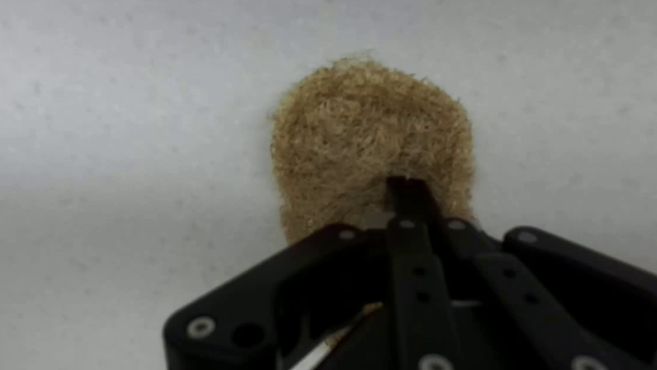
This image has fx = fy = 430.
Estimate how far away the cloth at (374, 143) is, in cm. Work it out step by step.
Real size ≈ 7.9 cm
Opposite edges: (271, 156), (471, 131)
Size in pixels = √((471 - 271)² + (156 - 131)²) = 202 px
Depth = focal length × real size / size in pixels = 430 × 7.9 / 202 = 16.8 cm
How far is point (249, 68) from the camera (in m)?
0.171
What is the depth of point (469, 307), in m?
0.096
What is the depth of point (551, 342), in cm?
7.4
